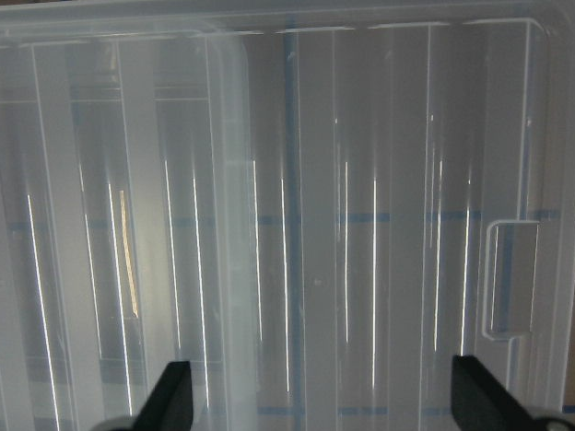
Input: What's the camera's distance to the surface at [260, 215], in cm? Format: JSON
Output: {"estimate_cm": 48.7}
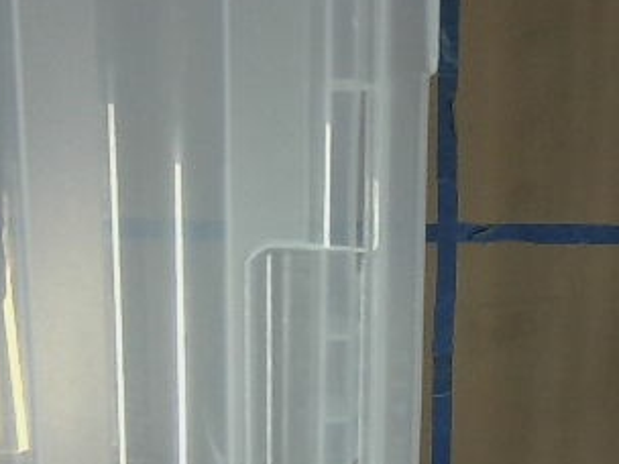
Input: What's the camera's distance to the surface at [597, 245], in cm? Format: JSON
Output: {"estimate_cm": 45.6}
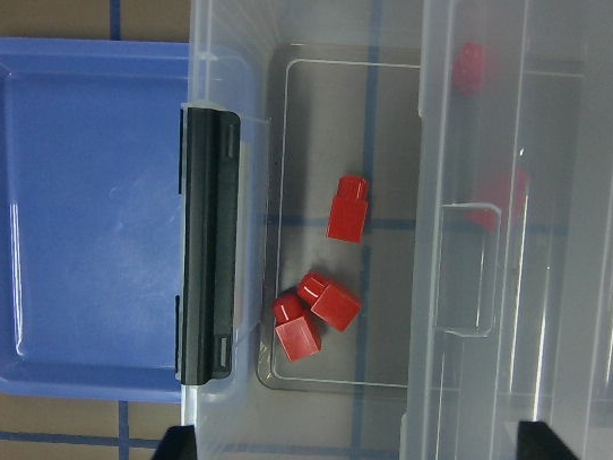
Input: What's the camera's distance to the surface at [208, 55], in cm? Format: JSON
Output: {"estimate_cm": 32.2}
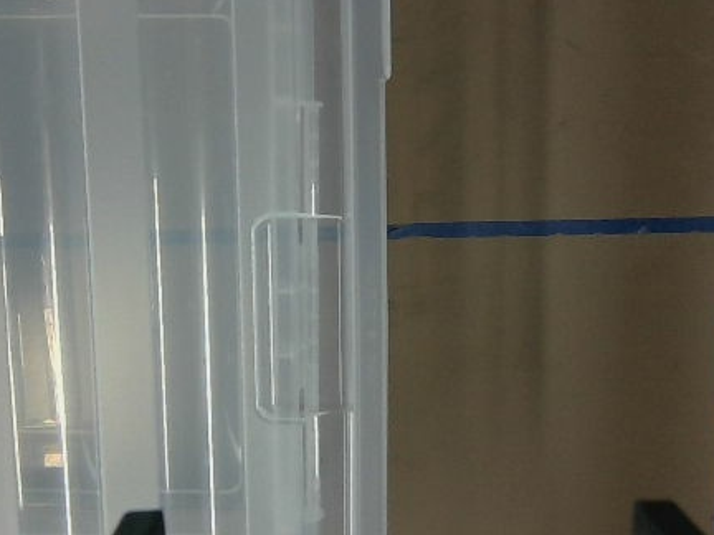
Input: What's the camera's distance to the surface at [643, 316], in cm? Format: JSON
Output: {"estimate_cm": 50.3}
